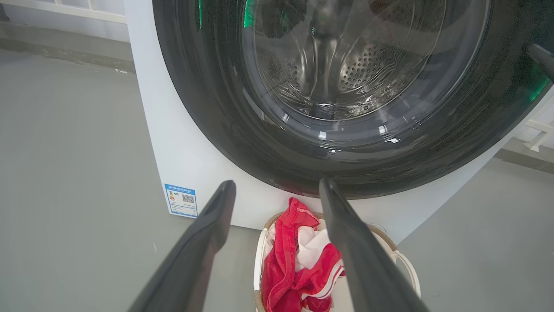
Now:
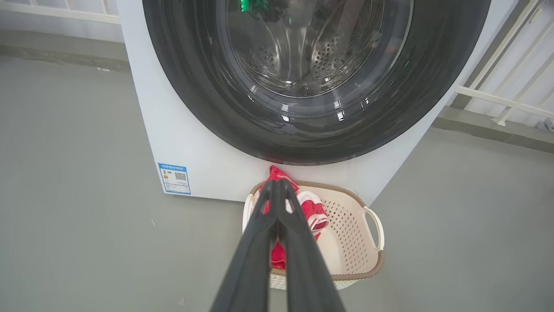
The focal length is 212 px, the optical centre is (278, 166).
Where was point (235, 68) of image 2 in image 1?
[257, 81]
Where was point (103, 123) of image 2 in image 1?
[113, 128]
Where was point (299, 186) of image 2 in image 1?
[320, 220]
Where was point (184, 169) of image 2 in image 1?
[193, 192]
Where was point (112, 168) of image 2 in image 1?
[116, 178]
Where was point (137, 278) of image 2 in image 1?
out of view
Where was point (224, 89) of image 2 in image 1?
[241, 106]
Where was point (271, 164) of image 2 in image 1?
[290, 196]
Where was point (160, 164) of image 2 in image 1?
[166, 185]
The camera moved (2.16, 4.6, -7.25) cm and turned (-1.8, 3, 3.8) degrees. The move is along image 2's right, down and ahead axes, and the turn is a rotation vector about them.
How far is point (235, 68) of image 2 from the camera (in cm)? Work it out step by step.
Match in image 1: (257, 81)
Lens distortion: small
Without the rotation = (257, 81) rotated by (1.8, -3, -3.8) degrees = (239, 75)
Disparity in y = 75 - 68 = 7 px, too small to triangulate
Estimated depth ≈ 39.8 cm
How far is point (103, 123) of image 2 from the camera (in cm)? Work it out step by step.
Match in image 1: (113, 128)
Lens distortion: too large to triangulate
Estimated depth ≈ 85.0 cm
